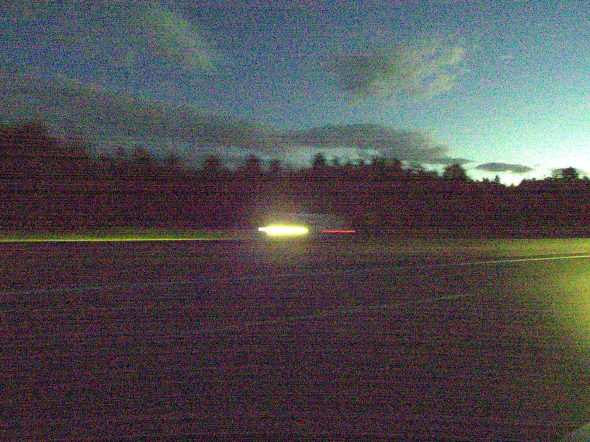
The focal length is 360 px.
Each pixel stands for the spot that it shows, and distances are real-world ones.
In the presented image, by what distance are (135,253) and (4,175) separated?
43203mm

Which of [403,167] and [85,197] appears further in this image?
[403,167]

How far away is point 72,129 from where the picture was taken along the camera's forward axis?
45297 millimetres

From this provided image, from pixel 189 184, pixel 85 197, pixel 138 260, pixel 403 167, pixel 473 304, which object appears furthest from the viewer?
pixel 403 167

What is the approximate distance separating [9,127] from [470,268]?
191ft

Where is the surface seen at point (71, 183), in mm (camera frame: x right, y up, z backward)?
(-28209, 4571, -45222)

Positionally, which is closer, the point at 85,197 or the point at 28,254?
the point at 28,254

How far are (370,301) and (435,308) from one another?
1.11 metres

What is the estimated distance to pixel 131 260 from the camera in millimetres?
8849

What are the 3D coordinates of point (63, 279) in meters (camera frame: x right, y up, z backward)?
(-5.13, -1.25, -7.94)

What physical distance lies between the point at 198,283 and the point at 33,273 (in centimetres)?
354

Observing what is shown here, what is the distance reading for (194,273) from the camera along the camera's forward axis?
9.41 metres

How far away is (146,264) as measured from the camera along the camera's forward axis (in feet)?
29.5

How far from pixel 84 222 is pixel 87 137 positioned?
11107 millimetres

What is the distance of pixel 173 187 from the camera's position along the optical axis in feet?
170

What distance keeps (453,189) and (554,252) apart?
6316 cm

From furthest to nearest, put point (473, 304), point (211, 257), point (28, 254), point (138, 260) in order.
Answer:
point (211, 257) → point (138, 260) → point (28, 254) → point (473, 304)

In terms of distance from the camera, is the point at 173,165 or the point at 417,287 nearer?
the point at 417,287

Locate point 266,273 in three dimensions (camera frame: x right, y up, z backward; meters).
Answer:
(-0.77, -1.34, -9.70)

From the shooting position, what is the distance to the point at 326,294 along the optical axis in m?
7.07

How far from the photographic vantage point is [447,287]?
8.33 metres

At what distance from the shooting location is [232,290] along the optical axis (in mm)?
7371

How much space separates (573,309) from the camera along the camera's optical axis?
655 centimetres
